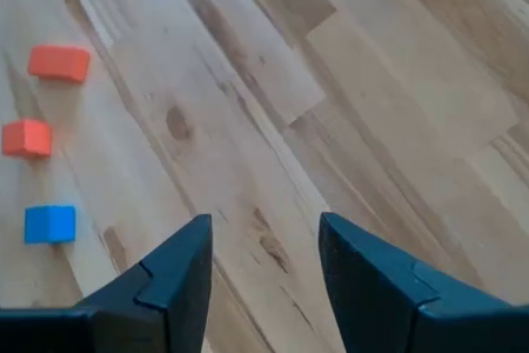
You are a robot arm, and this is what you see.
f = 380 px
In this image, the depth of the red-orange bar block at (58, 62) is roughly 362 mm.
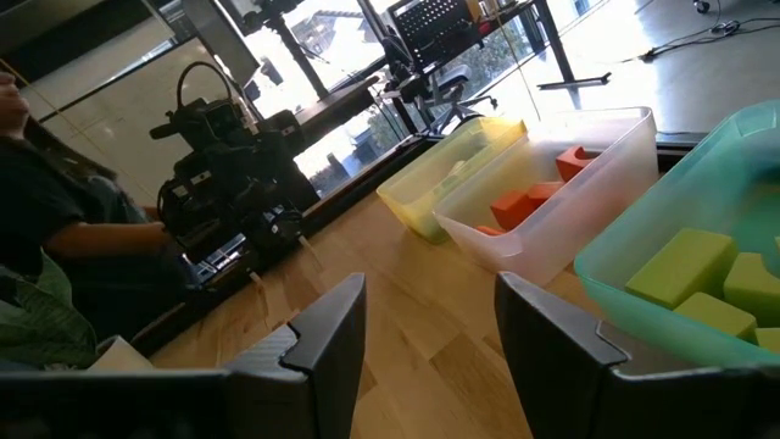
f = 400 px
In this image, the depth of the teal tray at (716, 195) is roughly 278 mm.
